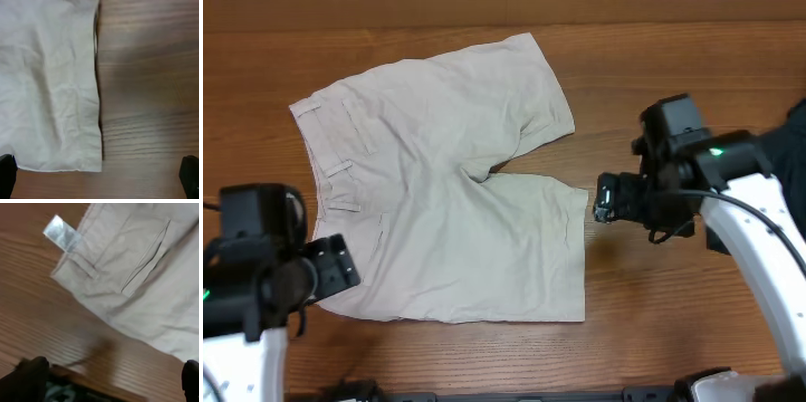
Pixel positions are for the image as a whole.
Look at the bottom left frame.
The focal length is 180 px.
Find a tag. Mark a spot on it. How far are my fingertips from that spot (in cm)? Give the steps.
Where the fingertips would meet: at (115, 366), depth ≈ 9.5 cm
Tag: at (62, 233), depth ≈ 29.3 cm
Ahead = object depth − fingertip depth = 29.3 − 9.5 = 19.8 cm
Right of the fingertips ≈ -8.9 cm
Down from the fingertips ≈ -14.7 cm
Total distance = √(ahead² + right² + down²) = √(19.8² + (-8.9)² + (-14.7)²) = 26.2 cm
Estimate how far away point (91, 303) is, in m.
0.309
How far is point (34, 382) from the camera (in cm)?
8.0
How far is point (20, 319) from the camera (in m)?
0.313
